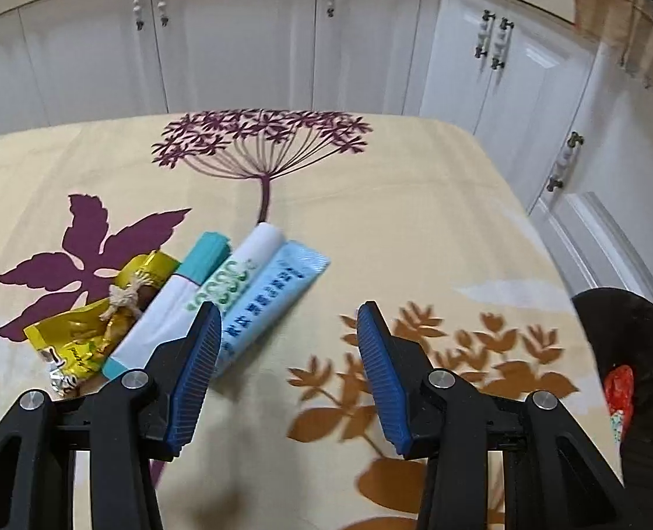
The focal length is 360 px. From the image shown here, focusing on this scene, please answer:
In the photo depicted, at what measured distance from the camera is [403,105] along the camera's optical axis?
1.03 m

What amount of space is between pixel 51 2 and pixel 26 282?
0.99 metres

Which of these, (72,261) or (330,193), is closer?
(72,261)

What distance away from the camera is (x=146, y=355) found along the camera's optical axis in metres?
0.13

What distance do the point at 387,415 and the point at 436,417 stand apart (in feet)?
0.05

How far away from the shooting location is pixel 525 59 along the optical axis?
0.53 meters

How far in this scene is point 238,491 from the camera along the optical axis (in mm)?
113

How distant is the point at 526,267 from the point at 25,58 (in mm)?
1255

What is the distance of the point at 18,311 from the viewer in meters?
0.14

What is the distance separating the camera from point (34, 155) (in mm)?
232

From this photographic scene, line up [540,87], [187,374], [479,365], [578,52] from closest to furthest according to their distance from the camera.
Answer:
[187,374], [479,365], [578,52], [540,87]

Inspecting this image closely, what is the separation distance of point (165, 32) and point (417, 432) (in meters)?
1.02

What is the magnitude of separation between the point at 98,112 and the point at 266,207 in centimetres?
101.5

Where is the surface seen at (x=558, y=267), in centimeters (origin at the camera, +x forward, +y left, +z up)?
(55.4, -42.2, -1.8)

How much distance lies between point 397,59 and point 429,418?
1.06 meters

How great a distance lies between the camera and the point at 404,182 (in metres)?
0.23

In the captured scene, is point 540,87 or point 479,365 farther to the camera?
point 540,87

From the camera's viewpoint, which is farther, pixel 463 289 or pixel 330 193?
pixel 330 193

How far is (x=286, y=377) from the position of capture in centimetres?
14.5

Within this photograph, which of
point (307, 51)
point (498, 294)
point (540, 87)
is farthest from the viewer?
point (307, 51)

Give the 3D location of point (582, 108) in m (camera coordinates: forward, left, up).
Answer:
(0.433, -0.425, 0.233)

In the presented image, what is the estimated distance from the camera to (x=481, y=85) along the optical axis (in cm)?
69.9

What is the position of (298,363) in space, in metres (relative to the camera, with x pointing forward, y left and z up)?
(0.150, 0.011, -0.042)
